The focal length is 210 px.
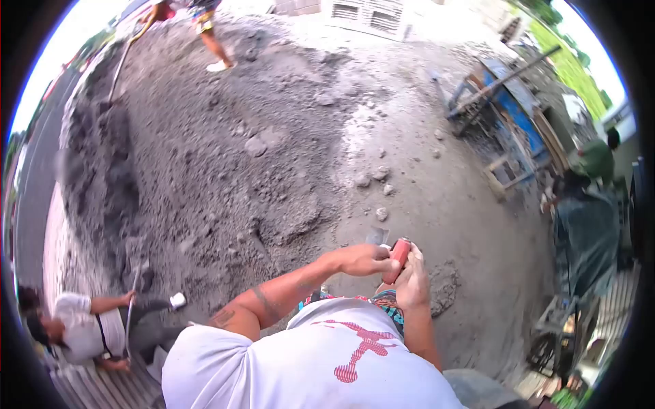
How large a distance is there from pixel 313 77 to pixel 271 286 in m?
2.040

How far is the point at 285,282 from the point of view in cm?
39.6

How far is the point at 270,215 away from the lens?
4.965 ft

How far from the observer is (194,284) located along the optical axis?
4.684ft

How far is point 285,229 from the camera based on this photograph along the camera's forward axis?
4.821ft

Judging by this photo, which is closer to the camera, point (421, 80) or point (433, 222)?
point (433, 222)

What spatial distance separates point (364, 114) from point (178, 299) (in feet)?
8.106

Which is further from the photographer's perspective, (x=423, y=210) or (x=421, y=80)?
(x=421, y=80)

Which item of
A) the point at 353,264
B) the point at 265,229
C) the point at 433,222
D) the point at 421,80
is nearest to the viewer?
the point at 353,264

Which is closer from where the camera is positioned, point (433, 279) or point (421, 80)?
point (433, 279)

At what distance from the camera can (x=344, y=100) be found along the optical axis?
1.906 m

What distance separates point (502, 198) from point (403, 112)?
1410mm

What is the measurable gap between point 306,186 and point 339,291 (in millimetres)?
838

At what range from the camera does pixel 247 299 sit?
380mm

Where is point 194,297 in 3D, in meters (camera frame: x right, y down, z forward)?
(-1.122, 0.734, 1.449)

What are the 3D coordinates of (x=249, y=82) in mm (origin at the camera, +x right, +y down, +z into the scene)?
(-692, -1185, 1584)

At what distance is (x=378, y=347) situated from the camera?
25.2 cm

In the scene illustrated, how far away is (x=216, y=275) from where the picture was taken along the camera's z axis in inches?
57.96

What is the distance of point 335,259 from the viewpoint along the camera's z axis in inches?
16.52

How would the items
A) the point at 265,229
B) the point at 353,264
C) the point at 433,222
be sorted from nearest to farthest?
the point at 353,264, the point at 265,229, the point at 433,222

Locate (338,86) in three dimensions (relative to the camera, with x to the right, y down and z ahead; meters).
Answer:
(0.132, -1.248, 1.840)

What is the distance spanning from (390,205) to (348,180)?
0.407 metres

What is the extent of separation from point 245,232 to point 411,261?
47.94 inches
